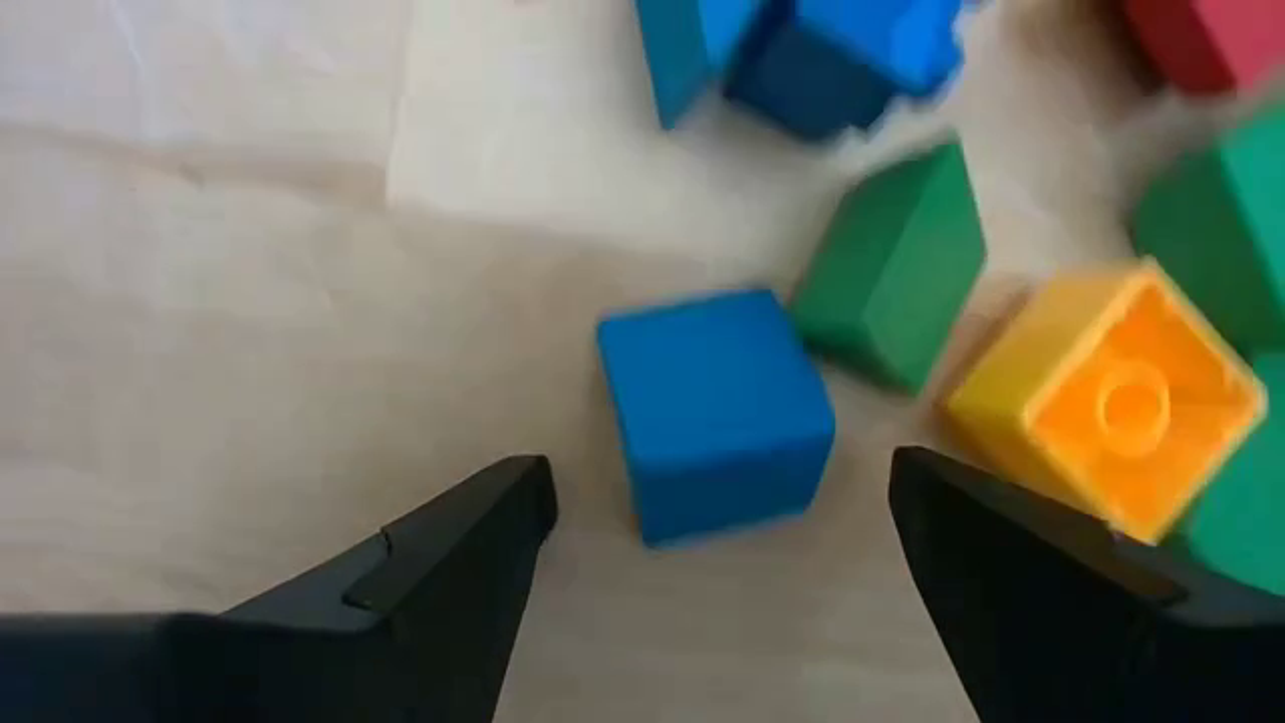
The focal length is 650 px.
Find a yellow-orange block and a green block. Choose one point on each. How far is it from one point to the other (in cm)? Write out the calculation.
Yellow-orange block: pixel (1099, 404), depth ≈ 10.0 cm
Green block: pixel (892, 262), depth ≈ 9.2 cm
Offset in the image plane ≈ 4.1 cm
Depth offset = 10.0 − 9.2 = 0.8 cm
Distance = √(offset in the image plane² + depth offset²) = √(4.1² + 0.8²) = 4.2 cm
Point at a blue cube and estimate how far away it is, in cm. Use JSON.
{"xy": [715, 412], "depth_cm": 9.7}
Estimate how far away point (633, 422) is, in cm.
9.7
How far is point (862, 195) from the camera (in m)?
0.107
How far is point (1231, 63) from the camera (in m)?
0.101
